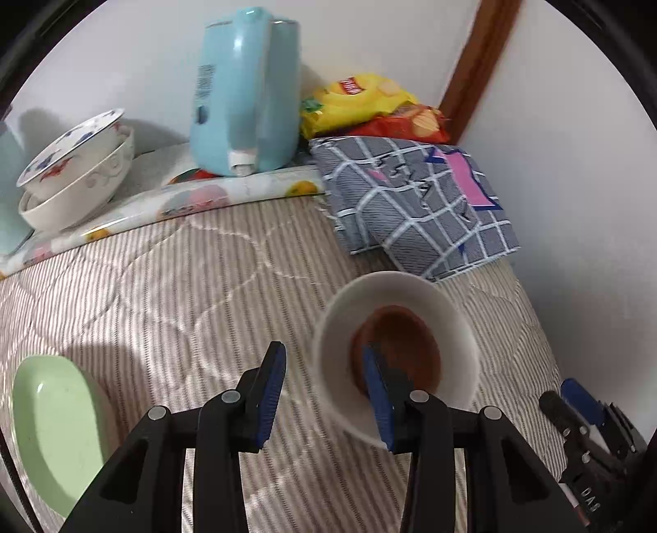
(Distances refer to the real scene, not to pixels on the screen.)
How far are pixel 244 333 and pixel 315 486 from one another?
0.442ft

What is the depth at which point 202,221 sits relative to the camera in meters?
0.242

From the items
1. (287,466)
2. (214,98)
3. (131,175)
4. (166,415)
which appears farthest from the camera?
(131,175)

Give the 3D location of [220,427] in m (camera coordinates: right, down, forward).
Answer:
(-0.030, 0.041, 0.061)

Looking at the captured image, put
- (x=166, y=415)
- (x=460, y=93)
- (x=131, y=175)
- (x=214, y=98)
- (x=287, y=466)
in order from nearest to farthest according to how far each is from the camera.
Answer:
(x=166, y=415), (x=287, y=466), (x=214, y=98), (x=131, y=175), (x=460, y=93)

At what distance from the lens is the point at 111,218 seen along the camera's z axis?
19.8 centimetres

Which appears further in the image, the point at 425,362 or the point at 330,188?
the point at 330,188

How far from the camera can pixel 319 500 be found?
137 mm

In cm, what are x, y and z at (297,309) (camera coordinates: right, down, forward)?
(-2.3, 2.1, 21.5)

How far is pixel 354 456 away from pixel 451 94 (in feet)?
2.072

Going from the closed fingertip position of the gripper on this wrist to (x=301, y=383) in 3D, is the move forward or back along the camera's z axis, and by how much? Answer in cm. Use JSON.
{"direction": "forward", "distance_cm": 5.3}

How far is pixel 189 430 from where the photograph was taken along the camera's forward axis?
2.49 inches

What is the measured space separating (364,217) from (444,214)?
4.72 inches

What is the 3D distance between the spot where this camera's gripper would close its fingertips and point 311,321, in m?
0.082

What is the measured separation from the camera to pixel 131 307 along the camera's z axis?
0.182 metres

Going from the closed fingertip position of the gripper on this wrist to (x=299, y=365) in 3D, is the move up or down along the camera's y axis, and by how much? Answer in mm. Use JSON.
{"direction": "down", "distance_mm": 28}

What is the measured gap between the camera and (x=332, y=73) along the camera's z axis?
313 mm

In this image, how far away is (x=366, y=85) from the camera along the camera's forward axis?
0.285m

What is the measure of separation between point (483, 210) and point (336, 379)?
0.307 meters

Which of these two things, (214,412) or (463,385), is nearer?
(214,412)

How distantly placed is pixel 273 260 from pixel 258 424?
18.2 cm

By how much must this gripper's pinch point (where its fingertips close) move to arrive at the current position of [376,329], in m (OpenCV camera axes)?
(0.036, -0.005, 0.038)

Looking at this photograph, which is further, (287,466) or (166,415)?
(287,466)

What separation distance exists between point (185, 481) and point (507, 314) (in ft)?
1.262

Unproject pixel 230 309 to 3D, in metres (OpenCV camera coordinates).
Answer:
(-0.080, 0.021, 0.203)

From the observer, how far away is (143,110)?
0.793ft

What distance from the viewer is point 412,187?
0.866 feet
